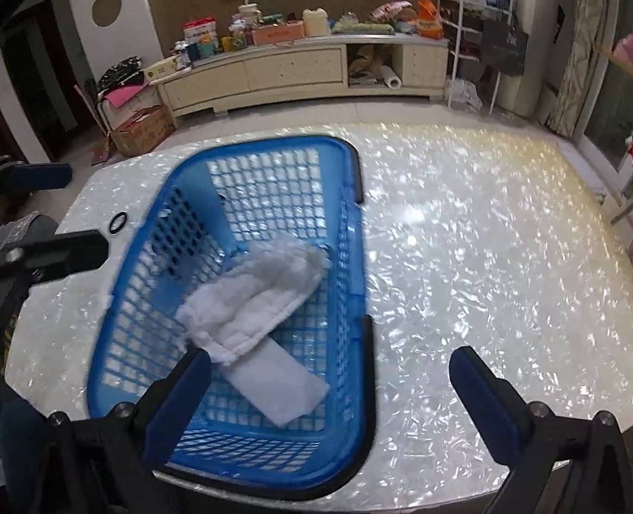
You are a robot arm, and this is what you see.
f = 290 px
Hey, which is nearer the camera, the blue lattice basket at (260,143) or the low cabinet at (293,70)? The blue lattice basket.
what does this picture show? it shows a blue basket holding white cloths on a glossy whitish table in a home, with black robot grippers around it.
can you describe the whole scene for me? a blue plastic basket with two white cloths in it sits on a table with a shiny, pearly white surface. dark gripper parts reach in from the left and along the bottom. behind the table there's a low cream cabinet cluttered with household items, plus a white shelf rack and a glass door on the right.
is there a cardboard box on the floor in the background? yes, there's a brown one on the floor at the left end of the cabinet.
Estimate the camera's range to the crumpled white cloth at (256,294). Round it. 27 centimetres.
